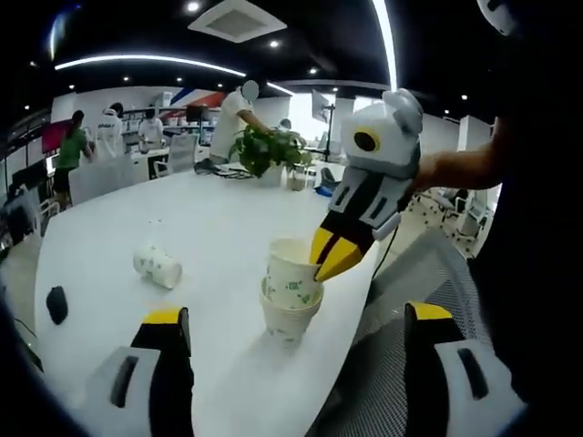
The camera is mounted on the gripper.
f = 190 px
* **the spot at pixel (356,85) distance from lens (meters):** 4.12
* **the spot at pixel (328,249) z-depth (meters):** 0.19
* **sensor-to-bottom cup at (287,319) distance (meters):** 0.19
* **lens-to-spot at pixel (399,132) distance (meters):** 0.14
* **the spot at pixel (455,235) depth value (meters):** 2.52
